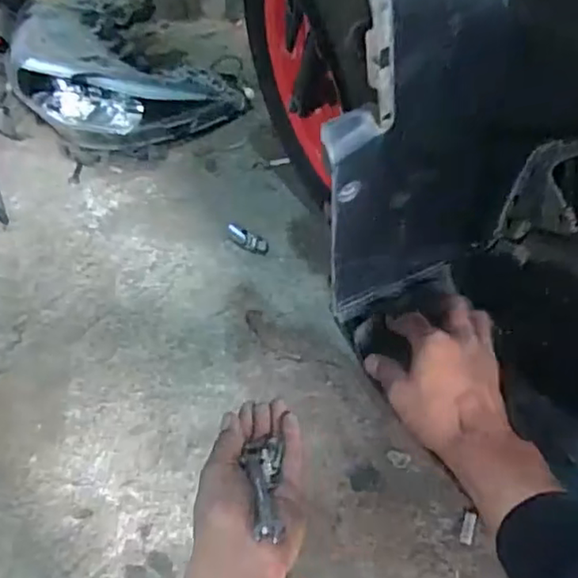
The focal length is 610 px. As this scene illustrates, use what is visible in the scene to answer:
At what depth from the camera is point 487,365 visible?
0.450 meters

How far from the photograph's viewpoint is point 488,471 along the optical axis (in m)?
0.381

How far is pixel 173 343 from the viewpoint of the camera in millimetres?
840

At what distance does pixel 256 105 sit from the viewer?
1.166m

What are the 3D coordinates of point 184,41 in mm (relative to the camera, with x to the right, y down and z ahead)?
(-241, -561, 1407)

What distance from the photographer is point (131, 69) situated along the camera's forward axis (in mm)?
1081

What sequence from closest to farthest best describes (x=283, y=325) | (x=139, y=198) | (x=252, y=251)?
1. (x=283, y=325)
2. (x=252, y=251)
3. (x=139, y=198)

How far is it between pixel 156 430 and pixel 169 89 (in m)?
0.621

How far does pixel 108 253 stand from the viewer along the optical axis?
0.958 m

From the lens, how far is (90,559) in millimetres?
654

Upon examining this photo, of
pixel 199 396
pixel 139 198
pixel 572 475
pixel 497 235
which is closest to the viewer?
pixel 572 475

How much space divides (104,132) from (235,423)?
73.7cm

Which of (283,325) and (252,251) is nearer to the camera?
(283,325)

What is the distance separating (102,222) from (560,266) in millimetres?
752

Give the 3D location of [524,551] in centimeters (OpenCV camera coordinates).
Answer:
(12.3, 13.9, 33.0)

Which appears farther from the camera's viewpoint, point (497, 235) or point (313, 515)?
point (313, 515)

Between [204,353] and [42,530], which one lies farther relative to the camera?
[204,353]

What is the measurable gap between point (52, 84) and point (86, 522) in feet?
2.599

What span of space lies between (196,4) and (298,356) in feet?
3.086

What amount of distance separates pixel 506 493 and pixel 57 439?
571 mm

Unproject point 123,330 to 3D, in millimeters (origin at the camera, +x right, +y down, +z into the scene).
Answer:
(-238, 60, 858)

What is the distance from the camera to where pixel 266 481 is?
415 mm

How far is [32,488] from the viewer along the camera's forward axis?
2.328 ft
